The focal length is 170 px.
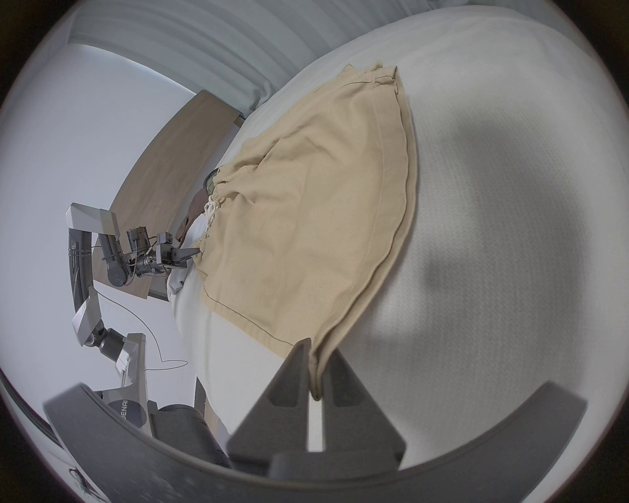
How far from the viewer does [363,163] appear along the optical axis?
12.4 cm

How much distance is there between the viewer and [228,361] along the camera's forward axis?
0.535 feet

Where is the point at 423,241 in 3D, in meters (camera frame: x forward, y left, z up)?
(0.079, -0.057, 0.006)

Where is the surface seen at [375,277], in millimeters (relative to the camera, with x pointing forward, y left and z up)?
(86, -33, -13)

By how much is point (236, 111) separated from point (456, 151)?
5.271 ft

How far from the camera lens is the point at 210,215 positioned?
1.180 ft

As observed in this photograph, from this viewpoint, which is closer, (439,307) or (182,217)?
(439,307)

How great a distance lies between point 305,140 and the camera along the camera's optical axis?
0.165 metres

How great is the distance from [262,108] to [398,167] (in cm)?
113.3

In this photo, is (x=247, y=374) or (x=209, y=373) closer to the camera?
(x=247, y=374)

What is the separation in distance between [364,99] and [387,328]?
0.564 ft

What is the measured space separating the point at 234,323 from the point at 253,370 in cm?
4.9

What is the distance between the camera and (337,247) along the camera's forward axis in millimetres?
113

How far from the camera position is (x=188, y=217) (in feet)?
1.721

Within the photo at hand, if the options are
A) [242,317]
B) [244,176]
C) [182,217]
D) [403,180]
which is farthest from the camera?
[182,217]

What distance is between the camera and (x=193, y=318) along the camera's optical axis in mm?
287

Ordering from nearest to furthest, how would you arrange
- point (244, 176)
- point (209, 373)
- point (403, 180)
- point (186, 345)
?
point (403, 180), point (209, 373), point (244, 176), point (186, 345)

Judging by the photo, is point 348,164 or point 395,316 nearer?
point 395,316

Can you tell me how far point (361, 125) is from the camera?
123mm

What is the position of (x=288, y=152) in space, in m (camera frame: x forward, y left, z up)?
(0.188, 0.030, 0.123)

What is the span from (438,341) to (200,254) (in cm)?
43.4

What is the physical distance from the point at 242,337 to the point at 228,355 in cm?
4.0

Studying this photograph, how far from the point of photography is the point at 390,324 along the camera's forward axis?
0.078m
